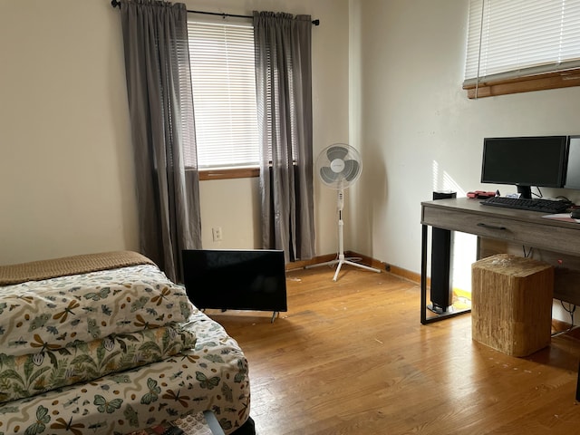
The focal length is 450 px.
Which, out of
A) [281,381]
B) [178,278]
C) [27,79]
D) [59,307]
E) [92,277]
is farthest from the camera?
[178,278]

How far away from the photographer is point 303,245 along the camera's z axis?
13.2 feet

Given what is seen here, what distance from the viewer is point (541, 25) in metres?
2.63

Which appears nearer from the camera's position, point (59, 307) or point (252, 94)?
point (59, 307)

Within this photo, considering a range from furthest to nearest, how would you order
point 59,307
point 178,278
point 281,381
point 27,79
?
point 178,278 → point 27,79 → point 281,381 → point 59,307

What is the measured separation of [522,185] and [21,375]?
256 centimetres

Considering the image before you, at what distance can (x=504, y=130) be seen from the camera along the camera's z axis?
2.88 meters

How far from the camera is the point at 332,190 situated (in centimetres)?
423

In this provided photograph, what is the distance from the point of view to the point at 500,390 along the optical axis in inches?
83.7

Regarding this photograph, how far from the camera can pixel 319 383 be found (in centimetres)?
223

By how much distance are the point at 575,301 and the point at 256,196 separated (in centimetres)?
242

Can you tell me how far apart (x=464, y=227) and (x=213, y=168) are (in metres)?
2.04

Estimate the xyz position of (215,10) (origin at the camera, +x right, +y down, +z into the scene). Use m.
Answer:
(-0.58, -1.61, 3.50)

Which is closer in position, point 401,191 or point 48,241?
point 48,241

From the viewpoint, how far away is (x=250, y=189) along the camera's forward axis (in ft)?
12.6

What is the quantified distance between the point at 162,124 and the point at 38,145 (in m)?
0.83

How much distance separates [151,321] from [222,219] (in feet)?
7.36

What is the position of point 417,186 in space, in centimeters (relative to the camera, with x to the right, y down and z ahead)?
(102, -25, 360)

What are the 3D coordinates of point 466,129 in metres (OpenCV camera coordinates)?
(1.23, -0.62, 3.13)

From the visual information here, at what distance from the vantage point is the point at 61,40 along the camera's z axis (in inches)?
119

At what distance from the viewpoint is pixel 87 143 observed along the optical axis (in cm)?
320

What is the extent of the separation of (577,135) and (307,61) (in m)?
2.18

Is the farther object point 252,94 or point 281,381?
point 252,94
